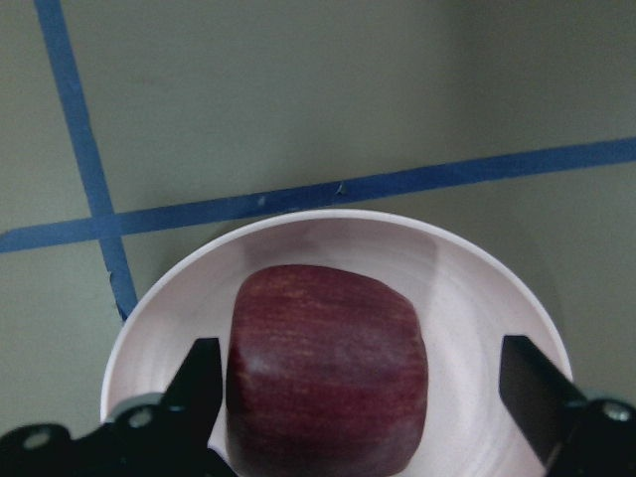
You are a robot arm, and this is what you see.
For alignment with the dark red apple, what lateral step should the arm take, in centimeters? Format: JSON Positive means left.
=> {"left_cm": 1.0}
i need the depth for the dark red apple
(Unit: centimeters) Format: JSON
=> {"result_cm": 13.5}
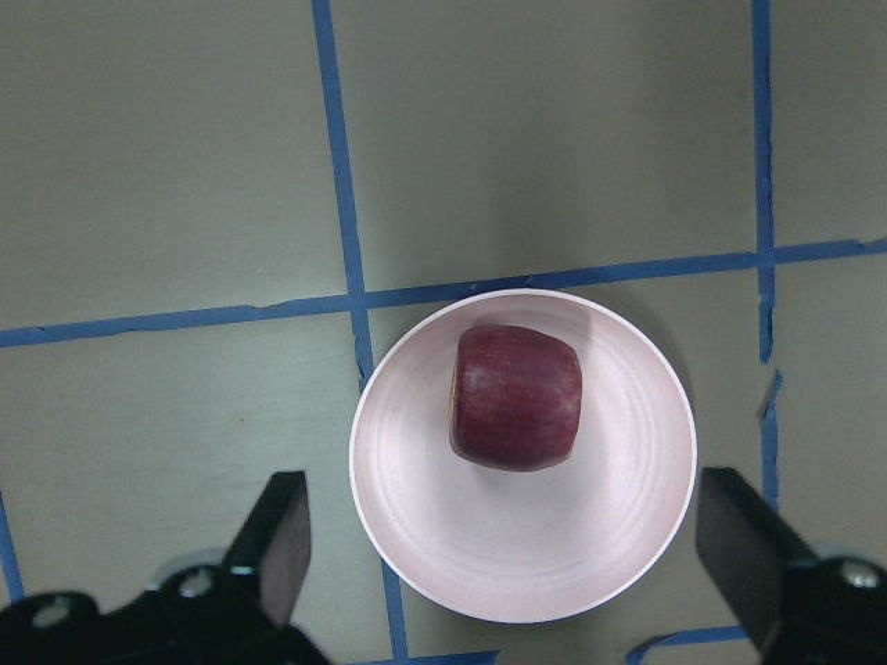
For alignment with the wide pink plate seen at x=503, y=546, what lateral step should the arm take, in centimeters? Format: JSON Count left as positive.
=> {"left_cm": -1.4}
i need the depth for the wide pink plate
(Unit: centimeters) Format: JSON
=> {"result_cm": 39.8}
